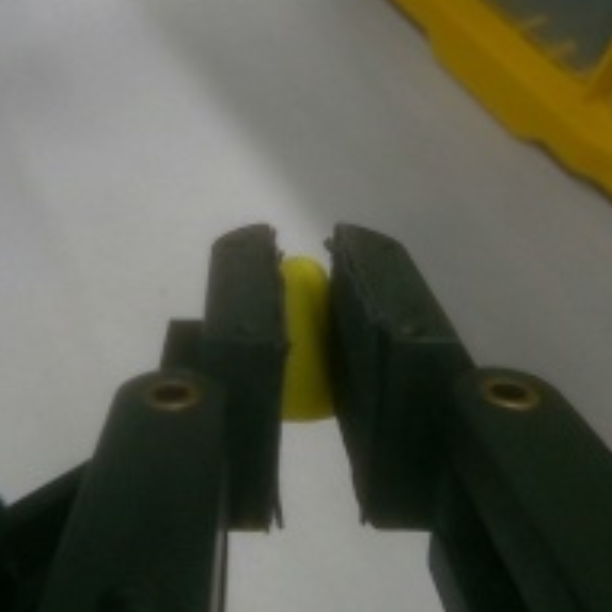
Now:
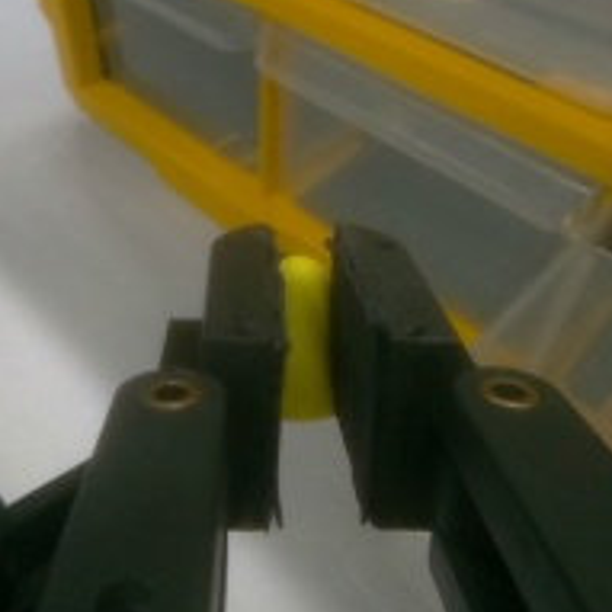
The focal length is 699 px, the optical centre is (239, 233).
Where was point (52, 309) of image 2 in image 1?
[299, 181]
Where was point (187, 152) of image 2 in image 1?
[484, 26]
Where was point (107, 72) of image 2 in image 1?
out of view
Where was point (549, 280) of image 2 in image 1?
out of view
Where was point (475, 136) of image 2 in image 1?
out of view
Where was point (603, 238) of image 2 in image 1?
out of view
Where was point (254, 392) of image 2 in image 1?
on the gripper
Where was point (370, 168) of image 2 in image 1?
out of view
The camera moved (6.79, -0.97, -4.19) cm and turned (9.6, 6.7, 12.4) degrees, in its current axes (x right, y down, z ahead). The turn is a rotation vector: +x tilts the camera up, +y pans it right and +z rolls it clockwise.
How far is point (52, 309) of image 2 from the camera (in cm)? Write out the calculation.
In image 1: (299, 181)
Lens distortion: small
With the camera's turn undone = (299, 181) rotated by (-9.6, -6.7, -12.4) degrees = (218, 295)
Disparity in x = 218 − 52 = 166 px
Pixels from centre = 218 − 239 = -21 px
Depth = (focal length × move right − pixels from centre × move ahead) ÷ disparity = (699 × 6.79 − (-21) × (-4.19)) ÷ 166 = (4746.21 − 87.99) ÷ 166 = 4658.22 ÷ 166 = 28.1 cm
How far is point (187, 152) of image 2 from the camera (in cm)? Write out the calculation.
In image 1: (484, 26)
Lens distortion: small
With the camera's turn undone = (484, 26) rotated by (-9.6, -6.7, -12.4) degrees = (354, 116)
Disparity in x = 354 − 187 = 167 px
Pixels from centre = 354 − 239 = 115 px
Depth = (focal length × move right − pixels from centre × move ahead) ÷ disparity = (699 × 6.79 − 115 × (-4.19)) ÷ 167 = (4746.21 − (-481.85)) ÷ 167 = 5228.06 ÷ 167 = 31.3 cm
